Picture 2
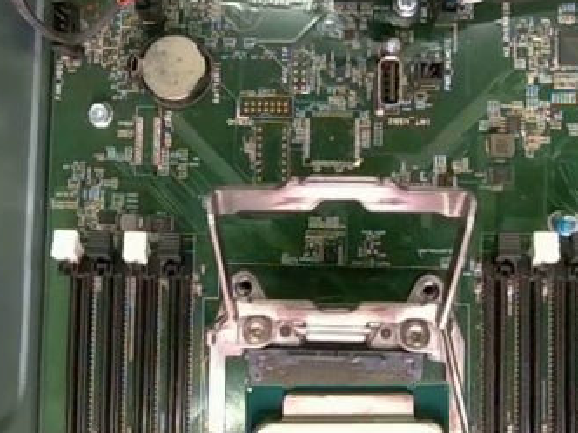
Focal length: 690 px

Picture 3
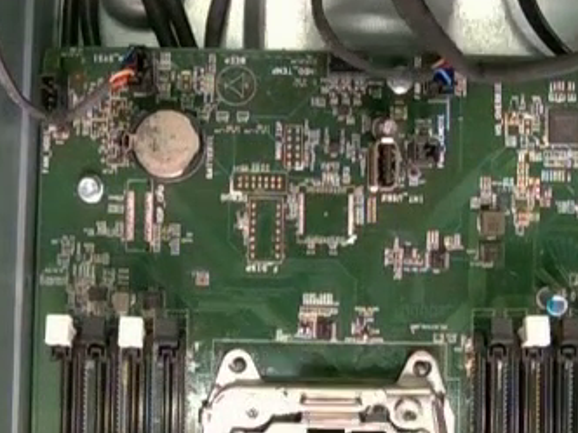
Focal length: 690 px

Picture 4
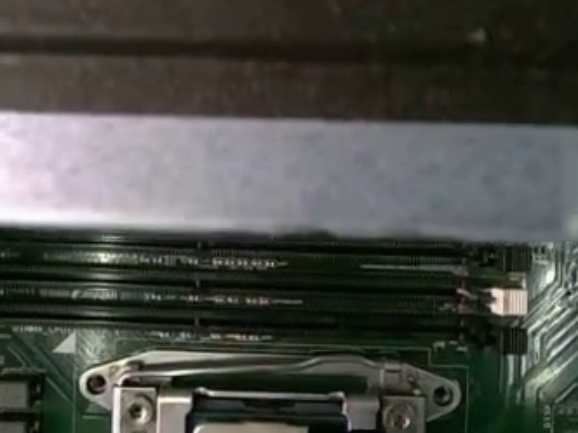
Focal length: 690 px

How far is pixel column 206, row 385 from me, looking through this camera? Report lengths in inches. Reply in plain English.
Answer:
Measured from the camera, pixel column 206, row 385 is 7.4 inches away.
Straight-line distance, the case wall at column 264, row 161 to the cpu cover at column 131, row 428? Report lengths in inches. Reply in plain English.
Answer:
The straight-line distance between the case wall at column 264, row 161 and the cpu cover at column 131, row 428 is 6.5 inches.
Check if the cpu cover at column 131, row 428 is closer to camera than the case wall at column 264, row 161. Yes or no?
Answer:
no
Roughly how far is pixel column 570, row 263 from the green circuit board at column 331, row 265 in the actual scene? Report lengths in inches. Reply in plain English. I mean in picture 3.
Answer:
The distance separating pixel column 570, row 263 and the green circuit board at column 331, row 265 is roughly 2.9 inches.
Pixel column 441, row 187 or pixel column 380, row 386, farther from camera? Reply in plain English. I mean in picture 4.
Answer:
Of pixel column 441, row 187 and pixel column 380, row 386, the one farther from the camera is pixel column 380, row 386.
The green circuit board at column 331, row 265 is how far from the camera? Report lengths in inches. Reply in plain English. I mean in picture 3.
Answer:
From the lens, the green circuit board at column 331, row 265 is about 8.4 inches away.
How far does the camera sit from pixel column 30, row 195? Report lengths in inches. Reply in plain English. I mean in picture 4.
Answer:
From where the picture was taken, pixel column 30, row 195 is about 1.6 inches away.
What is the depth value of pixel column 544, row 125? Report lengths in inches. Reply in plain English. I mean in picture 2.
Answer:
The camera sees pixel column 544, row 125 at a depth of 8.1 inches.
